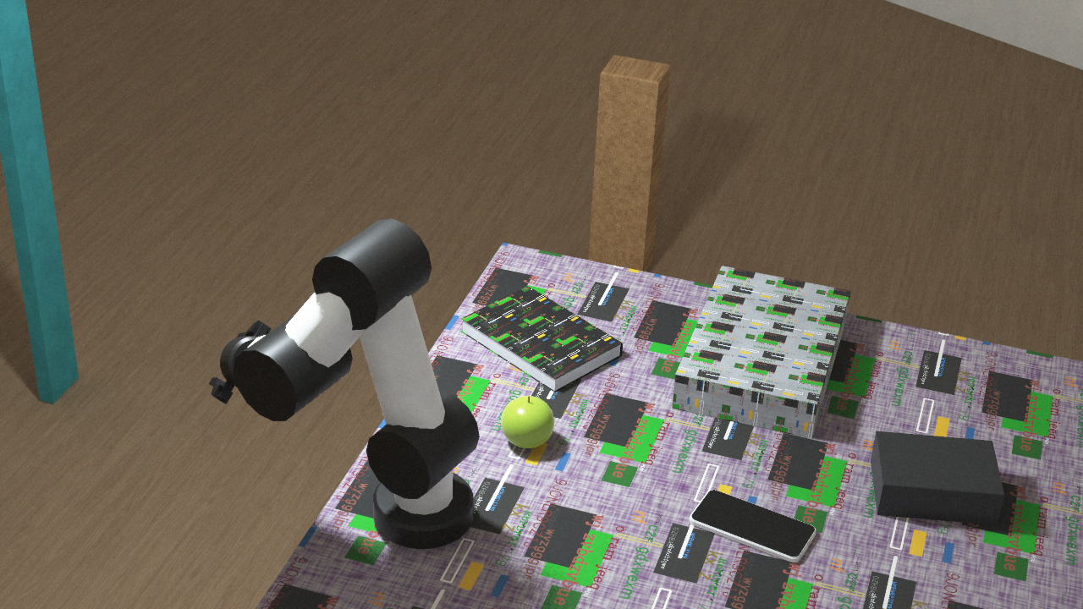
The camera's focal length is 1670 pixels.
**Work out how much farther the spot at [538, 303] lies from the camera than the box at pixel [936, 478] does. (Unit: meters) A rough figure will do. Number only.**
0.3

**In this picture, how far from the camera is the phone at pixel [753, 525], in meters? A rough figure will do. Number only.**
2.0

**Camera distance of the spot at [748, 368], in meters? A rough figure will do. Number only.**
2.2

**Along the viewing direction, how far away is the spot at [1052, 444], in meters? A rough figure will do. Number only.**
2.2

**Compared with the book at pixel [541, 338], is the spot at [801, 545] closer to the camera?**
Yes.

